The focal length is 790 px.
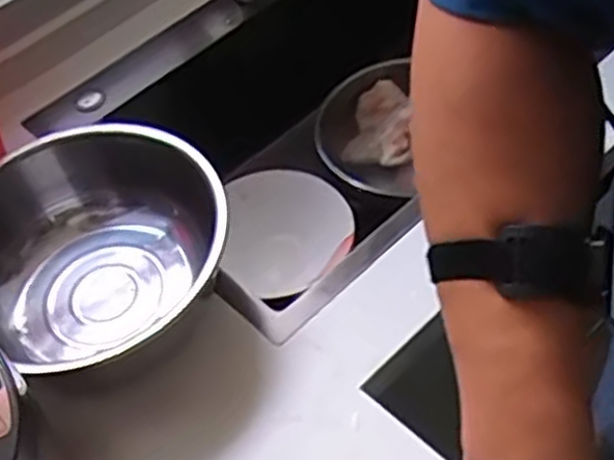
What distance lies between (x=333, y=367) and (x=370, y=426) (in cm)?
6.3

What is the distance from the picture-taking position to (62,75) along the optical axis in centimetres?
104.3

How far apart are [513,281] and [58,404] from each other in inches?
15.92

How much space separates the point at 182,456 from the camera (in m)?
0.694

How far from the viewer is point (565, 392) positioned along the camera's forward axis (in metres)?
0.383

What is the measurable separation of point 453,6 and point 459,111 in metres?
0.052

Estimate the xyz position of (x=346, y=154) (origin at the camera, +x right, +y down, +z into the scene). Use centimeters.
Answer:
(5.5, -10.3, 108.6)

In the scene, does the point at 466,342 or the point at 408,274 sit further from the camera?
the point at 408,274

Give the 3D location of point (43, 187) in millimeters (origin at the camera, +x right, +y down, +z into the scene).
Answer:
(-258, -42, 757)

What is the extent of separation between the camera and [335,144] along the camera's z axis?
1.110 metres

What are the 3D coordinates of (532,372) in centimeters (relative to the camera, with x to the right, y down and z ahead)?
(10.8, 6.9, 38.4)

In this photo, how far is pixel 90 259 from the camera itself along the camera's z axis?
30.48 inches

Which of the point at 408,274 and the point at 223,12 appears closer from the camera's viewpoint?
the point at 408,274

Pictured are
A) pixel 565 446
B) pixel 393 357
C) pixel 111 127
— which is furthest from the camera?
pixel 111 127

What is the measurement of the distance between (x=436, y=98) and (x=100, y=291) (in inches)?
17.63

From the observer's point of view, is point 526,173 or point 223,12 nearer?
point 526,173

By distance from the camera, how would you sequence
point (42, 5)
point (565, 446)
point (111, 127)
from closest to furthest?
1. point (565, 446)
2. point (111, 127)
3. point (42, 5)

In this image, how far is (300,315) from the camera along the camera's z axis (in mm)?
717

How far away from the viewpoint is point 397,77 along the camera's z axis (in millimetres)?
1143

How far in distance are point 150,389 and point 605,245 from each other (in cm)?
41.9

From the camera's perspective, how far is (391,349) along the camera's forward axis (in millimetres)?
680

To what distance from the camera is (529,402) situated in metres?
0.383

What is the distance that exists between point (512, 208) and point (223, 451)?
34.6 cm
